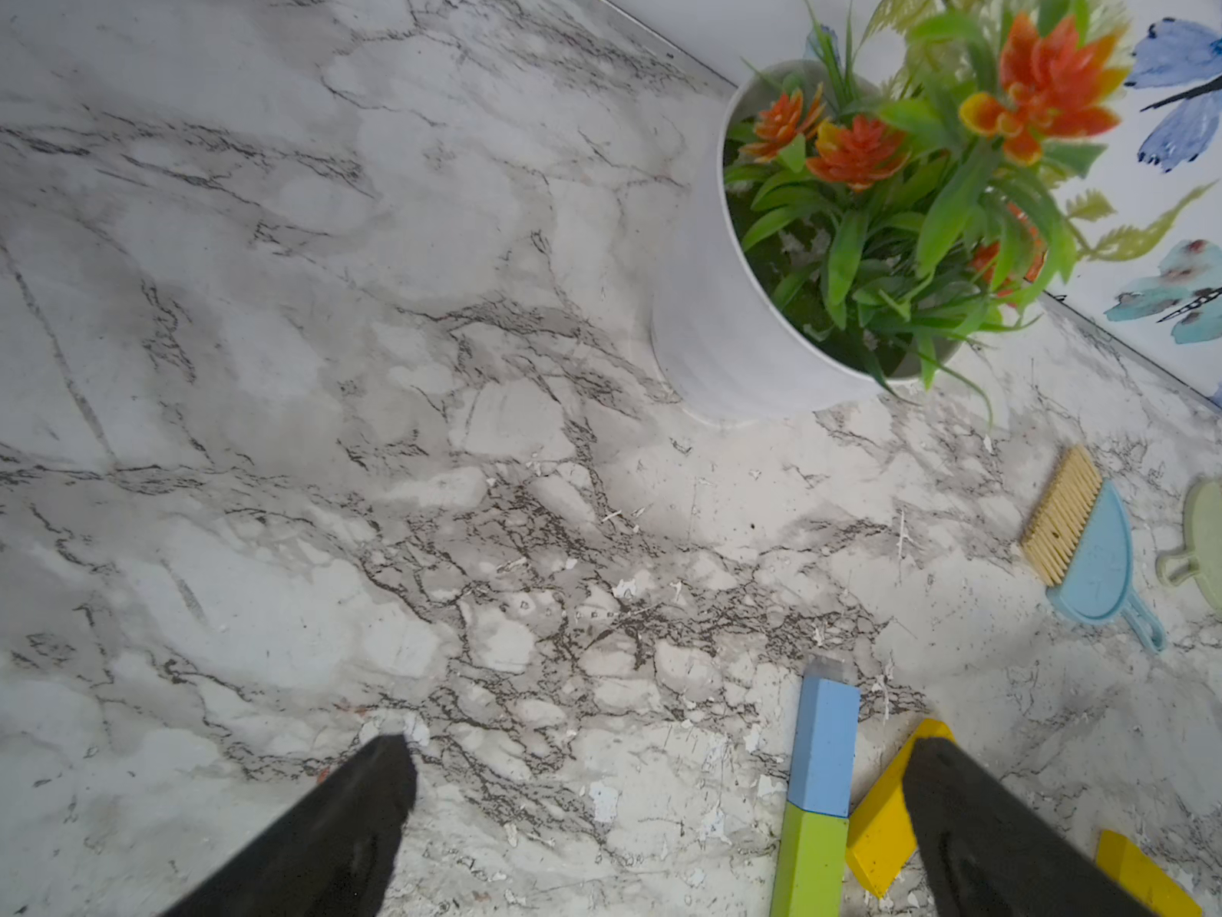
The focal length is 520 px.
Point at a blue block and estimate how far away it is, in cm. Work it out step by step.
Location: (819, 790)
Edge pixels: (793, 743), (854, 750)
Size in the image = √((854 - 793)² + (750 - 743)²) = 61 px
Real size ≈ 3.3 cm
Depth = focal length · real size / size in the image = 520 · 3.3 / 61 = 28.1 cm
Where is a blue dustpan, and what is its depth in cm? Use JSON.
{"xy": [1095, 595], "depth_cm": 39.2}
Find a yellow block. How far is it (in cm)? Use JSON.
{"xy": [880, 832], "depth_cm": 27.5}
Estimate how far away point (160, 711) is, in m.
0.189
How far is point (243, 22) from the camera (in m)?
0.242
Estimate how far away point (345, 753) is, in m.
0.208
